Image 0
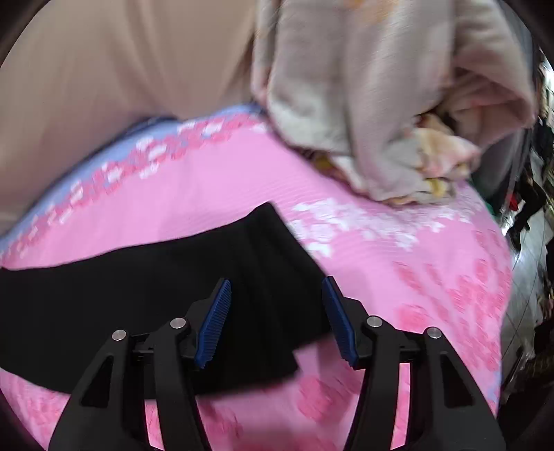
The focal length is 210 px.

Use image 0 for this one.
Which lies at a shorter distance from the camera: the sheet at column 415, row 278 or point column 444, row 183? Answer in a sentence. The sheet at column 415, row 278 and point column 444, row 183 differ in depth, and the closer of them is the sheet at column 415, row 278.
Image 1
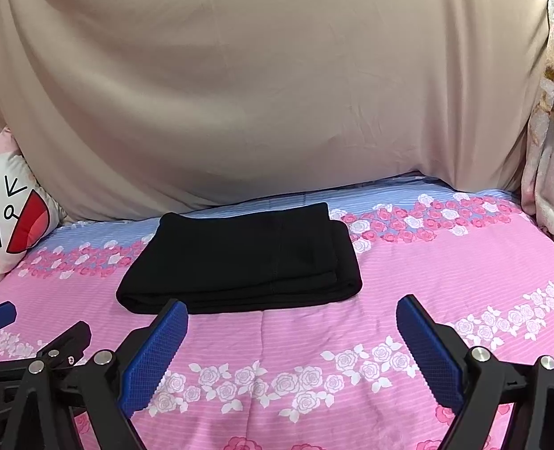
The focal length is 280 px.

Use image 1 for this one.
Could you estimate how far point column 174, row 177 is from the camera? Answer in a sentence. The range from the camera to point column 174, row 177 is 20.5 in.
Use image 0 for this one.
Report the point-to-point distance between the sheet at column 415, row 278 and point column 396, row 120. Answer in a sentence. The vector from the sheet at column 415, row 278 to point column 396, row 120 has a length of 6.8 in.
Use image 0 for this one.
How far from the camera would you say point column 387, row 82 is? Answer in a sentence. The z-distance from the camera to point column 387, row 82 is 6.4 in.
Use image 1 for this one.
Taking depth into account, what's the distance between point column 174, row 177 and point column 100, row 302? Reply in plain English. Straight-line distance, point column 174, row 177 to point column 100, row 302: 11.7 in.
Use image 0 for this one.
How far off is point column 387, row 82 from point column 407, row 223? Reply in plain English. Straight-line distance, point column 407, row 223 to point column 387, row 82: 6.9 in.
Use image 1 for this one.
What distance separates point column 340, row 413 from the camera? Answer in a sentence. Looking through the camera, point column 340, row 413 is about 8.7 in away.
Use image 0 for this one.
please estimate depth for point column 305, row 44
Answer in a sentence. The distance from the camera to point column 305, row 44 is 7.6 in.
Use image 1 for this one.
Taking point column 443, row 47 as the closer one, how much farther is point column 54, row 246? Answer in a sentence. The extra depth of point column 54, row 246 over point column 443, row 47 is 12.0 in.
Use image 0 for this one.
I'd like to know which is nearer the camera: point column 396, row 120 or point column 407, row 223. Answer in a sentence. Looking at point column 396, row 120 and point column 407, row 223, what sits nearer the lens is point column 396, row 120.
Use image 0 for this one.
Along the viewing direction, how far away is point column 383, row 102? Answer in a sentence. The photo places point column 383, row 102 at a depth of 7.1 in.
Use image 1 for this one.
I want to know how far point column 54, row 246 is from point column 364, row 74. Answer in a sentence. The 3D distance between point column 54, row 246 and point column 364, row 74 comes to 35.8 in.
